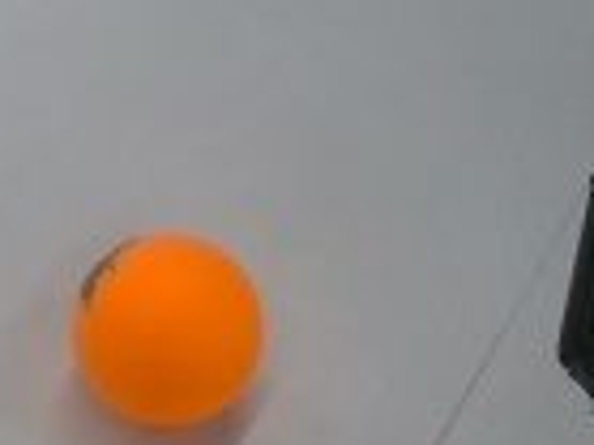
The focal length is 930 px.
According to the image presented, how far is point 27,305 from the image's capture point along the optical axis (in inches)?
8.26

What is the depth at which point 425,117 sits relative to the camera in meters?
0.291

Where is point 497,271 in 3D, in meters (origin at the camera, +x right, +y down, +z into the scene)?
(0.053, 0.014, 0.259)

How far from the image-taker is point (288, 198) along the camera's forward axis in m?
0.254

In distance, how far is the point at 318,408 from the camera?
215mm

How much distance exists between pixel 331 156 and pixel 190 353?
0.350 feet

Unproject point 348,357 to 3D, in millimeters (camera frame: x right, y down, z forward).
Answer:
(12, 33, 226)

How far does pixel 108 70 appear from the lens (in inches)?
10.51

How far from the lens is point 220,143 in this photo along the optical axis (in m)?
0.261

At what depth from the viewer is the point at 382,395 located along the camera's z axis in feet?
0.730

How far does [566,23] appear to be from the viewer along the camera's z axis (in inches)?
13.42

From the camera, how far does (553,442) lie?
0.746 feet

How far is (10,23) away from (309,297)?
0.122 metres

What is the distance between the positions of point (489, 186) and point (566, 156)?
0.105ft

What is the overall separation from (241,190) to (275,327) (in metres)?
0.043

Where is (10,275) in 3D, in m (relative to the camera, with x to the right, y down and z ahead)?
(-0.068, 0.013, 0.214)

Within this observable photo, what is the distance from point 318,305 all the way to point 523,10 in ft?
0.518
